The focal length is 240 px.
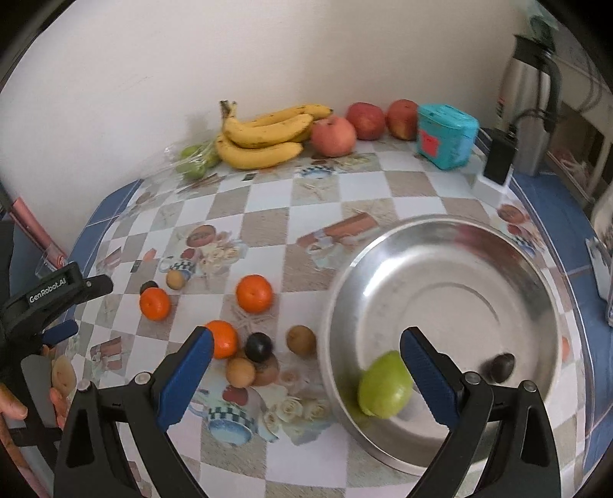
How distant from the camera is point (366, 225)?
0.857 feet

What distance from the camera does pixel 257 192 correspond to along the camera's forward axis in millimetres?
336

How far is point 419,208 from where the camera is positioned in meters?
0.259

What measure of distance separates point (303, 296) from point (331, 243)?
0.069m

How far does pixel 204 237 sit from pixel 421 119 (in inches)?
14.33

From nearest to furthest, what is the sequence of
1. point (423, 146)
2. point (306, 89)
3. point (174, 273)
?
point (174, 273), point (423, 146), point (306, 89)

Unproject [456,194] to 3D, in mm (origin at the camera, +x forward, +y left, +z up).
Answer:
(263, -207, 94)

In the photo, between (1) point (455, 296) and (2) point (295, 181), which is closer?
(1) point (455, 296)

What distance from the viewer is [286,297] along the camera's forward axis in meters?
0.232

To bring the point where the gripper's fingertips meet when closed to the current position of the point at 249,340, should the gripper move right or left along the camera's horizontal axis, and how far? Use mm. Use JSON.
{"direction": "left", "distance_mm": 49}

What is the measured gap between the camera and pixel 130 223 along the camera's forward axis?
382 millimetres

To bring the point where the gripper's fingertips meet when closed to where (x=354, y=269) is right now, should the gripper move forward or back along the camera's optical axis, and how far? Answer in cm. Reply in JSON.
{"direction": "forward", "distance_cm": 7.1}

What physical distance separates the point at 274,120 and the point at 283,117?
0.66 inches

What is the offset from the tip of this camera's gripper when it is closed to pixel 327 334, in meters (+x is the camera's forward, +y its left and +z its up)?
(0.041, -0.015, -0.016)

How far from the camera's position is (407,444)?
12.3cm

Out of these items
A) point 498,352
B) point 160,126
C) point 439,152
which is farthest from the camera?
point 160,126

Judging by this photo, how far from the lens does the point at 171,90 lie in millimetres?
362

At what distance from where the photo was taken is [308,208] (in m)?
0.294

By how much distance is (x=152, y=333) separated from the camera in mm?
236

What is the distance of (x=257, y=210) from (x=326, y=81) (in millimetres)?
308

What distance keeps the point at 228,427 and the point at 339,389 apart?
0.110m

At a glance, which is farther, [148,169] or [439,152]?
[148,169]

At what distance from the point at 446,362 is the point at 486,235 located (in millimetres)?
188

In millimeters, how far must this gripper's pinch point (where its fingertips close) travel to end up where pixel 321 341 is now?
45

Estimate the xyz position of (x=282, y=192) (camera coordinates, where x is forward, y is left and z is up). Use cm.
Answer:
(32.3, 3.2, 10.1)

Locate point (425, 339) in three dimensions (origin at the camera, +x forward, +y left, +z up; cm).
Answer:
(9.0, -5.3, -3.3)

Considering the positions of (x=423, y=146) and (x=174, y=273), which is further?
(x=423, y=146)
